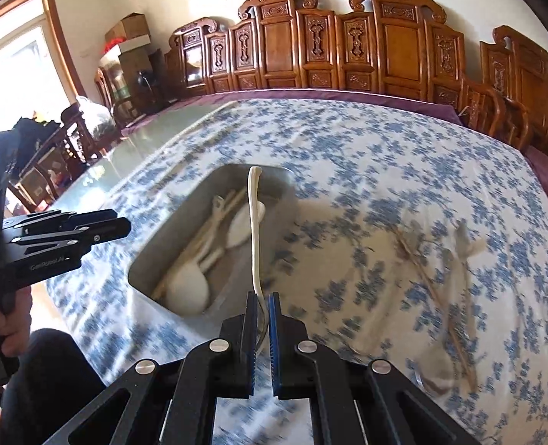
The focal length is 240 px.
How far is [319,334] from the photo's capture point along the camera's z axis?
19.4 centimetres

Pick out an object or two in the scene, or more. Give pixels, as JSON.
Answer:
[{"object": "white fork", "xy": [253, 228]}, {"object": "grey metal tray", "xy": [264, 174]}]

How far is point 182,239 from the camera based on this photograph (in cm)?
28.3

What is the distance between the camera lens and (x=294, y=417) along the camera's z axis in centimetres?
14.2

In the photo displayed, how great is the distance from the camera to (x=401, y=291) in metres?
0.21

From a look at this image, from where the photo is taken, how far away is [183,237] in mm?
285

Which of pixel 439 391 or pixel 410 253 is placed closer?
pixel 439 391

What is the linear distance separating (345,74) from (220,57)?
871 mm

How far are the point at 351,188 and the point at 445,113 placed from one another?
0.94 meters

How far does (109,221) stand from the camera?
0.550 feet

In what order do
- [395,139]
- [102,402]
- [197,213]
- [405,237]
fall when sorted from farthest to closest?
[395,139]
[197,213]
[405,237]
[102,402]

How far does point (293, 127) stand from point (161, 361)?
508 mm

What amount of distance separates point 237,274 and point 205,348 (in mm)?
117

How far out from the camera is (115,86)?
1.40m

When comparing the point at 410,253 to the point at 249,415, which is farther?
the point at 410,253

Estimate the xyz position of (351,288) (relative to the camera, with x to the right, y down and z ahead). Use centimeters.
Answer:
(7.8, 6.4, 22.1)

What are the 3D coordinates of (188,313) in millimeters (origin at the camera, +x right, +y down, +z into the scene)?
(-89, 95, 223)

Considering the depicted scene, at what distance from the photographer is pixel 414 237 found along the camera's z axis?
251 millimetres
